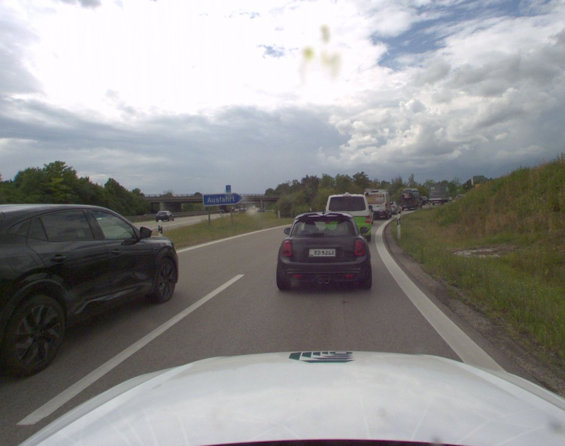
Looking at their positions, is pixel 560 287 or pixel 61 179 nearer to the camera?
pixel 560 287

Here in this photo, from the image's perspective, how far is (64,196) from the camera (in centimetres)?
7720

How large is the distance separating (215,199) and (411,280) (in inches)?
1068

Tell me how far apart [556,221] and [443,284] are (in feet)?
20.7

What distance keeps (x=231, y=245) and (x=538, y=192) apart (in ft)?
40.2

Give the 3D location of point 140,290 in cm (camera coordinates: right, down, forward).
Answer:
(-201, 95, 585)

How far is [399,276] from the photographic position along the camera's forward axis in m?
8.09

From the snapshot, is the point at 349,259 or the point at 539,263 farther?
the point at 539,263

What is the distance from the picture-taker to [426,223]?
27287 mm

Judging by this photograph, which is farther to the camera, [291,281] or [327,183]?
[327,183]

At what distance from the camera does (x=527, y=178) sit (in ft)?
60.6

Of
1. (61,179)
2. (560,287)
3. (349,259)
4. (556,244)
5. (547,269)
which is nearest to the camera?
(349,259)

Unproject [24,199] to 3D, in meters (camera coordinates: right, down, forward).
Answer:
(-42.62, -4.05, 68.91)

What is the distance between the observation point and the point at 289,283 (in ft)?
23.4

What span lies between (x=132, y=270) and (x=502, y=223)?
13.8 m

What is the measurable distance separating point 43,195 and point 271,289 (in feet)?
274

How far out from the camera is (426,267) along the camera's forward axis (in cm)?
903

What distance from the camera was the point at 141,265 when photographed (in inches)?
238

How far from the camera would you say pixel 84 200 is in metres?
83.0

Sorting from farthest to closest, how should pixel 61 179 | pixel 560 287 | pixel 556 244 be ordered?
pixel 61 179, pixel 556 244, pixel 560 287

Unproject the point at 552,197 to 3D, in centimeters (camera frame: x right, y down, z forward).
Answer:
(915, -86, 1230)

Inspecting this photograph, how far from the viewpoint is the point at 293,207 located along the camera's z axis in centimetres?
6057

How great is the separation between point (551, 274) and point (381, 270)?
373 cm
